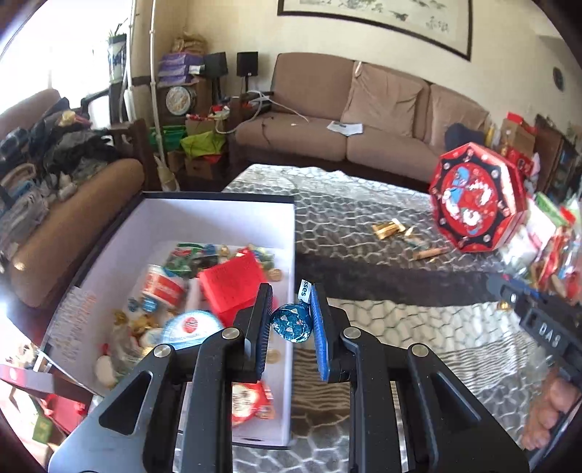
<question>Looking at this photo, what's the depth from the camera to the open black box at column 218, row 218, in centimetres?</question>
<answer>In camera coordinates, the open black box at column 218, row 218 has a depth of 38.3 centimetres.</answer>
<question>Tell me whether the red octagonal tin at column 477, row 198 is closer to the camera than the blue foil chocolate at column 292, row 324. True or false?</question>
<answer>false</answer>
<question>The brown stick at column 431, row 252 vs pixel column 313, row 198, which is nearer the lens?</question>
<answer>Depth-wise, of the brown stick at column 431, row 252 and pixel column 313, row 198, the nearer is the brown stick at column 431, row 252.</answer>
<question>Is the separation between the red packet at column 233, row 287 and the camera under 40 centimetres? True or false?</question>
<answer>true</answer>
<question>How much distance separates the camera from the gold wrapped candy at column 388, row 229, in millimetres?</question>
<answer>From where the picture was taken, the gold wrapped candy at column 388, row 229 is about 479 millimetres away.</answer>
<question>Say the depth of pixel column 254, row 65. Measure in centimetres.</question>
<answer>The distance from the camera to pixel column 254, row 65 is 139.5 centimetres.</answer>
